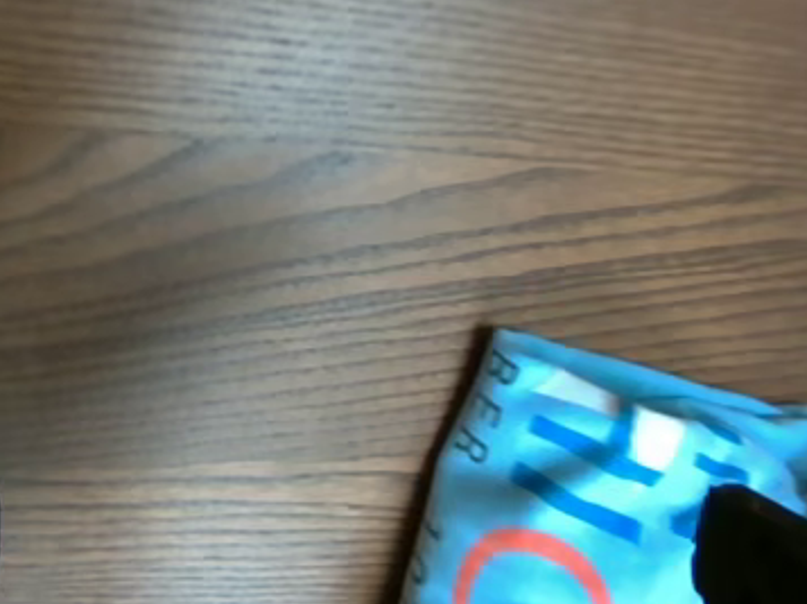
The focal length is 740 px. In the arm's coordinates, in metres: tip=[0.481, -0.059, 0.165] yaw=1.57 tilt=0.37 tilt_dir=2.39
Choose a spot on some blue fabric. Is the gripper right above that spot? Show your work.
Blue fabric: at (591, 449)
Where the gripper would land: (223, 254)
Offset right in the picture ≈ 0.120 m
Offset up in the picture ≈ -0.064 m
Picture right, in the arm's axes = (cos(yaw), sin(yaw)) = (cos(1.57), sin(1.57)) = (0.001, 1.000)
Picture up, in the arm's axes = (-sin(yaw), cos(yaw)) = (-1.000, 0.001)
Move = offset right · picture right + offset up · picture up = 0.120 · (0.001, 1.000) + (-0.064) · (-1.000, 0.001) = (0.064, 0.120) m
Target = tip + move = (0.481, -0.059) + (0.064, 0.120) = (0.545, 0.061) m
Length of the move = √(0.064² + 0.120²) = 0.136 m
Lined up (within 0.02 m)? 0.136 ≥ 0.02, so no
